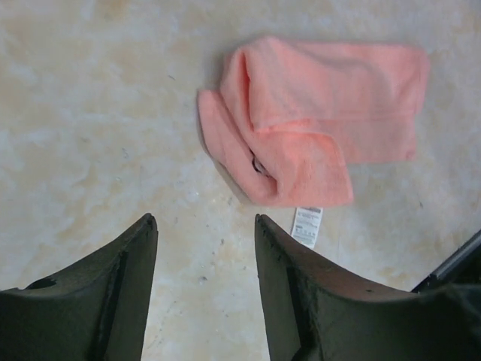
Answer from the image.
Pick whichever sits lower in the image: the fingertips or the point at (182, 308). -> In the image, the point at (182, 308) appears lower than the fingertips.
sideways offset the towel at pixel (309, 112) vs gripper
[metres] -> It comes to 0.111 metres right.
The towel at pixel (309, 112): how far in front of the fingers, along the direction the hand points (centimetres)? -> About 20.0 centimetres.
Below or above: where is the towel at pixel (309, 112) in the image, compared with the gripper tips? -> The towel at pixel (309, 112) appears above the gripper tips in the image.
